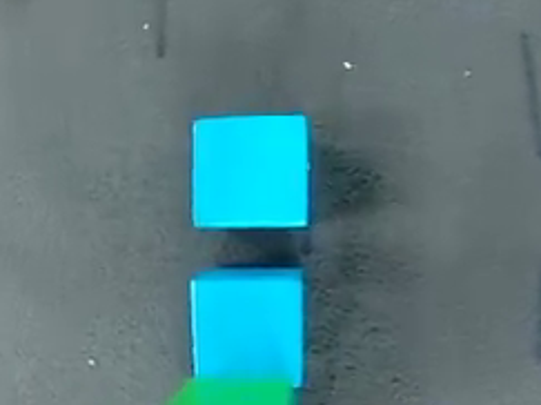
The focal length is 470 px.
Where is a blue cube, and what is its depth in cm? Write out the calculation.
Location: (252, 159)
Edge pixels: (194, 171), (308, 171)
Apparent size = 308 - 194 = 114 px
Actual size ≈ 3.0 cm
Depth = focal length × actual size / apparent size = 470 × 3.0 / 114 = 12.4 cm
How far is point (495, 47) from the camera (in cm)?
13.8
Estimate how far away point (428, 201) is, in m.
0.15
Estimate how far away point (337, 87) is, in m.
0.15
